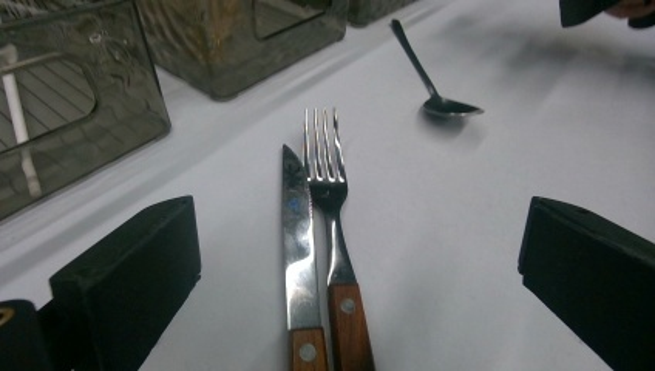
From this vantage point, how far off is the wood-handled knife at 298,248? 0.153m
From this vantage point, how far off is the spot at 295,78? 0.256m
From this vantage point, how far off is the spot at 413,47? 0.313m
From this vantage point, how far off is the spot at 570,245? 0.073m
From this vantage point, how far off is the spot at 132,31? 0.153m
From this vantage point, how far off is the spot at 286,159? 0.190m
